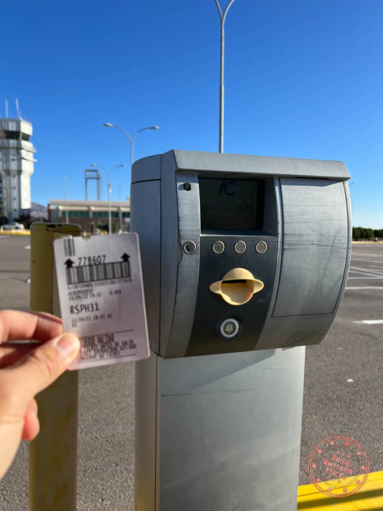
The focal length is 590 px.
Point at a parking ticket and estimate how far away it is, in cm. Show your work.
Pixel: (102, 298)
Edge pixels: (90, 237), (114, 362)
Size in pixels = √((114 - 90)² + (362 - 237)²) = 127 px
Actual size ≈ 8.5 cm
Distance from the camera = focal length · actual size / size in pixels = 590 · 8.5 / 127 = 39.5 cm
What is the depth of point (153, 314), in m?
0.584
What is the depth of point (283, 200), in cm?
57.4
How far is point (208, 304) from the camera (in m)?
0.560
